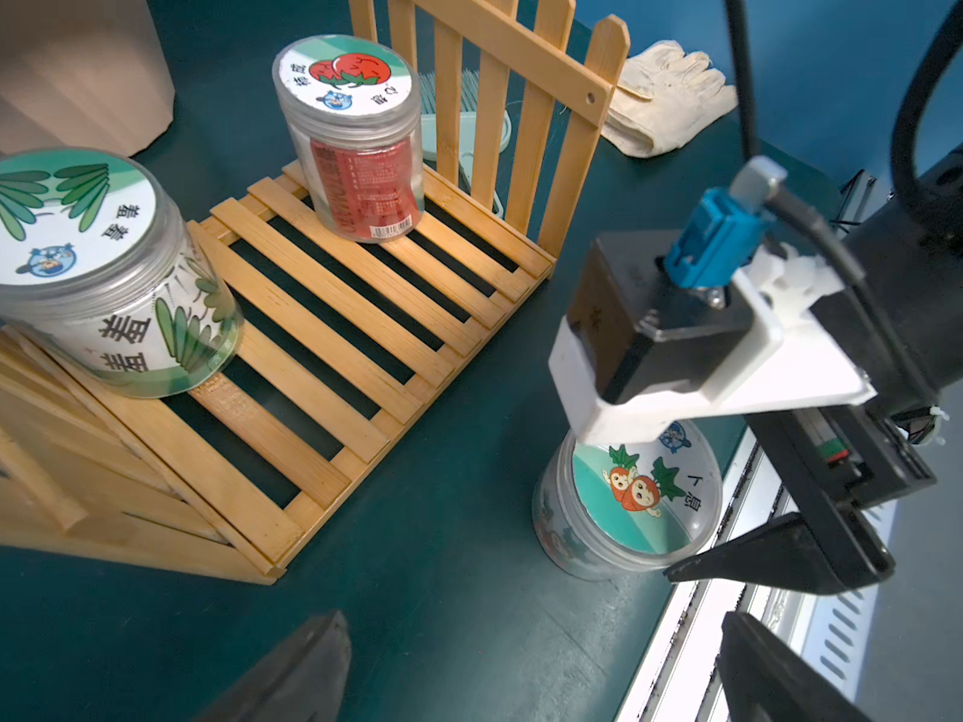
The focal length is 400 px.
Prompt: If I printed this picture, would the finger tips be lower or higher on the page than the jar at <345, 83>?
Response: lower

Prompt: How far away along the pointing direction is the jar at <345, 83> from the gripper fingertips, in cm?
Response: 22.4 cm

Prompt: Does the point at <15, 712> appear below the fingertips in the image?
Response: yes

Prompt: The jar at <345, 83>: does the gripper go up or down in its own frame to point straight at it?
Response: up

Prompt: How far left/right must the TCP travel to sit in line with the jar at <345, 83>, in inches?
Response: left 4.3 in

